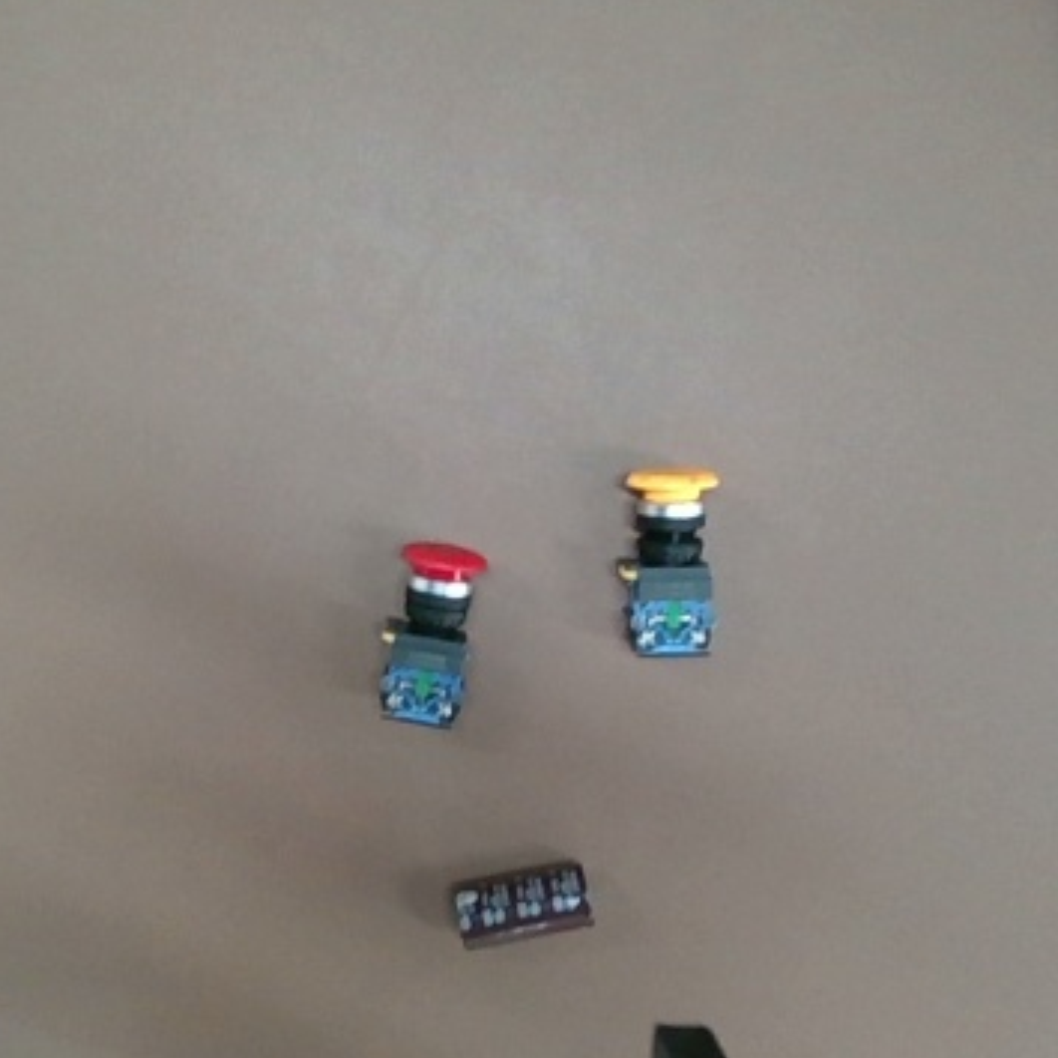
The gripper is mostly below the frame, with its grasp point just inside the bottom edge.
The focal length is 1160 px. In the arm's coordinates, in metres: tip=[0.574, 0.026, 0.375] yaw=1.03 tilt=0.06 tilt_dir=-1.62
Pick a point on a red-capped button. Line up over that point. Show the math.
Red-capped button: at (431, 641)
Going straight down, the gripper lands at: (408, 653)
Offset right in the picture ~ 0.010 m
Offset up in the picture ~ 0.005 m
Picture right, in the arm's axes = (cos(yaw), sin(yaw)) = (cos(1.03), sin(1.03)) = (0.515, 0.857)
Picture up, in the arm's axes = (-sin(yaw), cos(yaw)) = (-0.857, 0.515)
Move = offset right * picture right + offset up * picture up = 0.010 * (0.515, 0.857) + 0.005 * (-0.857, 0.515) = (0.001, 0.011) m
Target = tip + move = (0.574, 0.026) + (0.001, 0.011) = (0.575, 0.037) m
Distance to move = sqrt(0.001**2 + 0.011**2) = 0.011 m
Lined up already (within 0.02 m)? 0.011 < 0.02, so yes
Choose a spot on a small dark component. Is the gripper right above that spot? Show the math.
Small dark component: at (518, 907)
Going straight down, the gripper lands at: (408, 653)
Offset right in the picture ~ 0.048 m
Offset up in the picture ~ -0.121 m
Picture right, in the arm's axes = (cos(yaw), sin(yaw)) = (cos(1.03), sin(1.03)) = (0.515, 0.857)
Picture up, in the arm's axes = (-sin(yaw), cos(yaw)) = (-0.857, 0.515)
Move = offset right * picture right + offset up * picture up = 0.048 * (0.515, 0.857) + (-0.121) * (-0.857, 0.515) = (0.128, -0.021) m
Target = tip + move = (0.574, 0.026) + (0.128, -0.021) = (0.702, 0.005) m
Distance to move = sqrt(0.128**2 + (-0.021)**2) = 0.130 m
Lined up (within 0.02 m)? 0.130 >= 0.02, so no
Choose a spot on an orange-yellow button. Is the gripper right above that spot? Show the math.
Orange-yellow button: at (667, 572)
Going straight down, the gripper lands at: (408, 653)
Offset right in the picture ~ 0.111 m
Offset up in the picture ~ 0.034 m
Picture right, in the arm's axes = (cos(yaw), sin(yaw)) = (cos(1.03), sin(1.03)) = (0.515, 0.857)
Picture up, in the arm's axes = (-sin(yaw), cos(yaw)) = (-0.857, 0.515)
Move = offset right * picture right + offset up * picture up = 0.111 * (0.515, 0.857) + 0.034 * (-0.857, 0.515) = (0.028, 0.113) m
Target = tip + move = (0.574, 0.026) + (0.028, 0.113) = (0.602, 0.139) m
Distance to move = sqrt(0.028**2 + 0.113**2) = 0.116 m
Lined up (within 0.02 m)? 0.116 >= 0.02, so no
